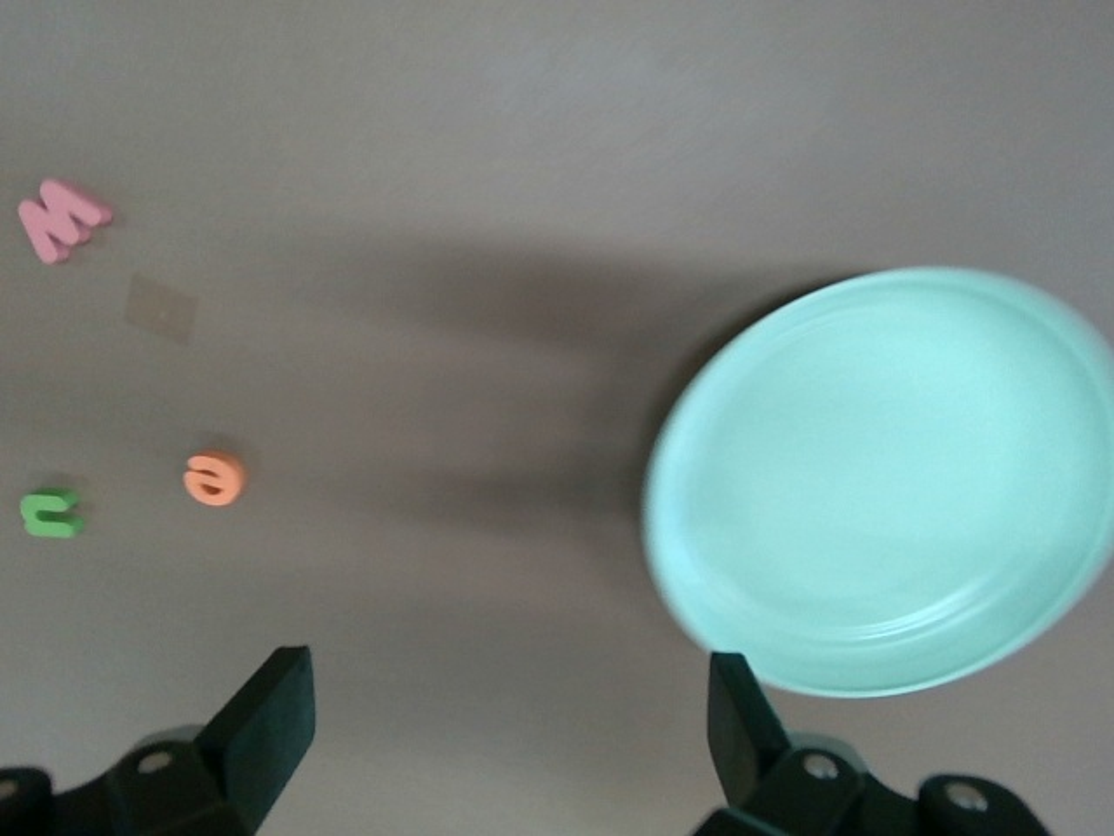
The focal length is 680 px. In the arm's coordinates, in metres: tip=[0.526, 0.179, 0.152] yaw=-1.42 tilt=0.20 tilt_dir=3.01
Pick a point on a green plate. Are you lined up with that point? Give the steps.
Green plate: pixel (888, 479)
Where the gripper would land: (553, 449)
Gap right in the picture ≈ 0.150 m
Gap up in the picture ≈ -0.012 m
Picture right, in the arm's axes = (cos(yaw), sin(yaw)) = (cos(-1.42), sin(-1.42)) = (0.150, -0.989)
Picture up, in the arm's axes = (-sin(yaw), cos(yaw)) = (0.989, 0.150)
Move = gap right · picture right + gap up · picture up = 0.150 · (0.150, -0.989) + (-0.012) · (0.989, 0.150) = (0.011, -0.150) m
Target = tip + move = (0.526, 0.179) + (0.011, -0.150) = (0.537, 0.029) m
Length of the move = √(0.011² + (-0.150)²) = 0.150 m
Lined up (within 0.02 m)? 0.150 ≥ 0.02, so no
